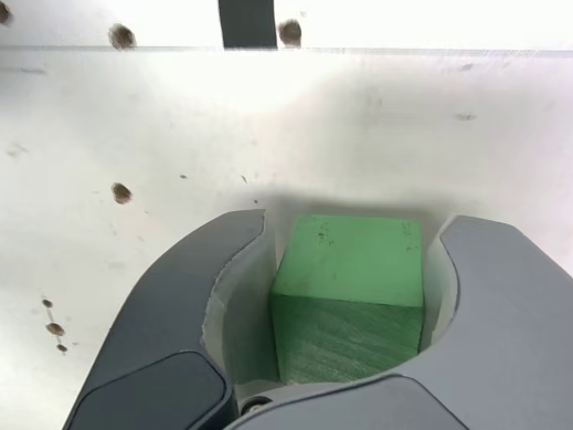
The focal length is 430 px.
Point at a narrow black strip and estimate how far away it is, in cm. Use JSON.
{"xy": [247, 16], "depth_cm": 14.9}
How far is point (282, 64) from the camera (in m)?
0.156
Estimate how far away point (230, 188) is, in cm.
18.7
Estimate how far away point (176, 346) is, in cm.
7.7
